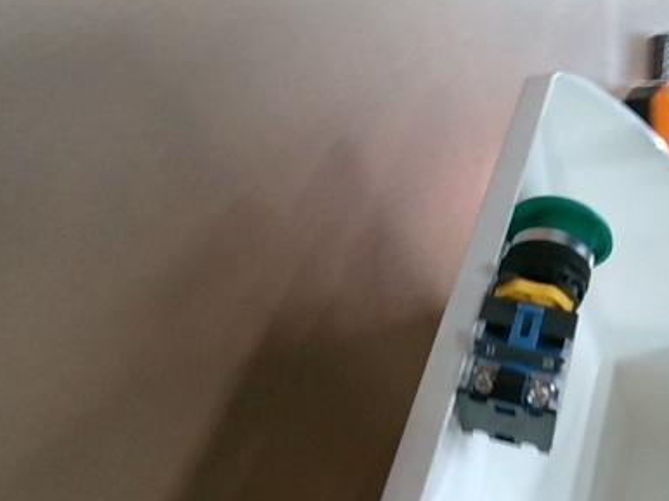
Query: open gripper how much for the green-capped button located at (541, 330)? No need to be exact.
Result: approximately 3 cm
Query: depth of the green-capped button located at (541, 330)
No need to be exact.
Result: approximately 19 cm
